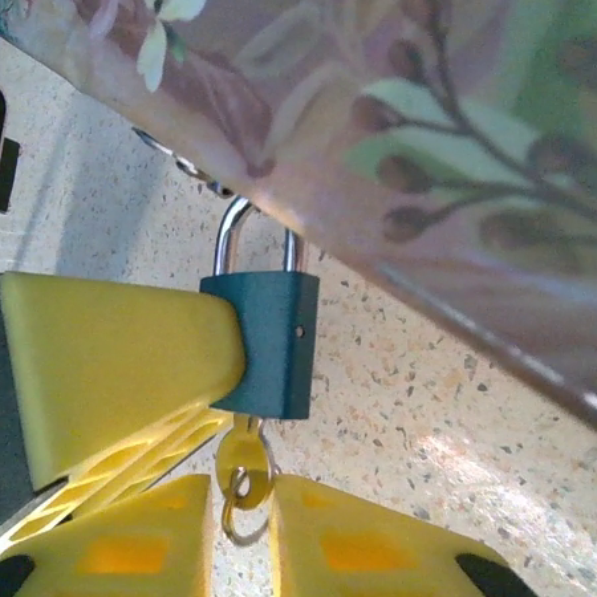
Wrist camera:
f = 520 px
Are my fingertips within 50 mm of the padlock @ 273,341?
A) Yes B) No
A
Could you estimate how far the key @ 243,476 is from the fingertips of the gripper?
0.5 cm
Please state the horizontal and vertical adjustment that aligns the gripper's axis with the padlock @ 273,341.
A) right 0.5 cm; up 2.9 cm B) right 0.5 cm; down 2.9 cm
A
